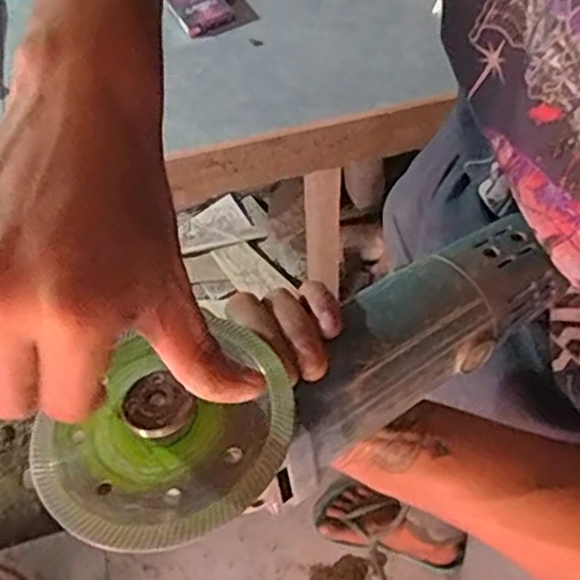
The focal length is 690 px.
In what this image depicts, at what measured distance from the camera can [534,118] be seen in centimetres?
29.3

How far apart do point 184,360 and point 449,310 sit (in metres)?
0.145

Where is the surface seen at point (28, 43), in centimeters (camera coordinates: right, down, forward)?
(-9.6, -9.0, 24.7)

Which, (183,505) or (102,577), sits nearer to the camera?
(183,505)

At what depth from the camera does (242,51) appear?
0.766 metres

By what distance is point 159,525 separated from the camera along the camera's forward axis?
10.23 inches

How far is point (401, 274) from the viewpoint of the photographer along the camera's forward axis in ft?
1.188

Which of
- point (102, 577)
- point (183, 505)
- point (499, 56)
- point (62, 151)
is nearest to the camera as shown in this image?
point (62, 151)

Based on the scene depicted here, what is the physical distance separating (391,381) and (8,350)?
17.4 centimetres

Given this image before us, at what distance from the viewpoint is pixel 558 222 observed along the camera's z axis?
312 millimetres

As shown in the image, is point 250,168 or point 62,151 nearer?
point 62,151

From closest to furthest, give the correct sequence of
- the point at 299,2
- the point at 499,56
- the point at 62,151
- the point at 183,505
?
the point at 62,151
the point at 183,505
the point at 499,56
the point at 299,2

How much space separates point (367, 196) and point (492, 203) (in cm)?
119.9

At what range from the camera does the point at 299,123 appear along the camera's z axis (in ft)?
2.340

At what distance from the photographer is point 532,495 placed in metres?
0.329

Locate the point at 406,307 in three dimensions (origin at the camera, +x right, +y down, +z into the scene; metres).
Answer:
(0.057, 0.008, 0.342)

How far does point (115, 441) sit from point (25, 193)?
0.111 meters

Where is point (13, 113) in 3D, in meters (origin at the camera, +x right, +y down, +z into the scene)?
(-0.097, -0.062, 0.239)

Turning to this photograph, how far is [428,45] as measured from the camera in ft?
2.505

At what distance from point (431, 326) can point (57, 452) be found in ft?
0.582

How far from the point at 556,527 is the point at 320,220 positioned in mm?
996

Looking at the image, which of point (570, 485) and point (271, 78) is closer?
point (570, 485)

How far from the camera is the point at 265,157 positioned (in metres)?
0.742
